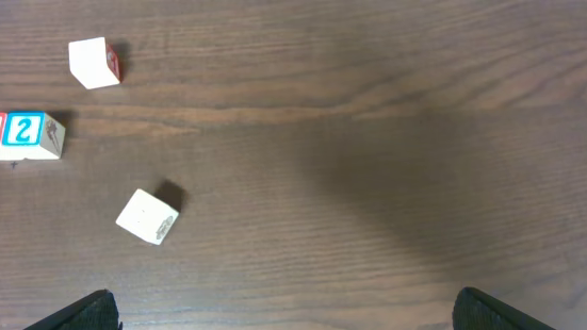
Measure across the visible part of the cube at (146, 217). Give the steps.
True span ~ 2.9 cm
Edges: (136, 234), (158, 200)
Span in the image = sqrt((158 - 136)**2 + (234 - 200)**2) = 40 px
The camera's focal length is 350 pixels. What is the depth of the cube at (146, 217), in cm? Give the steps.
Depth = focal length * true span / span in the image = 350 * 2.9 / 40 = 25.4 cm
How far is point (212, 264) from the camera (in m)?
0.279
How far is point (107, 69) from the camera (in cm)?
29.4
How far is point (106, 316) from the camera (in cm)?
9.3
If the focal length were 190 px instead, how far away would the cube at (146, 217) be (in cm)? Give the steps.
Depth = focal length * true span / span in the image = 190 * 2.9 / 40 = 13.8 cm
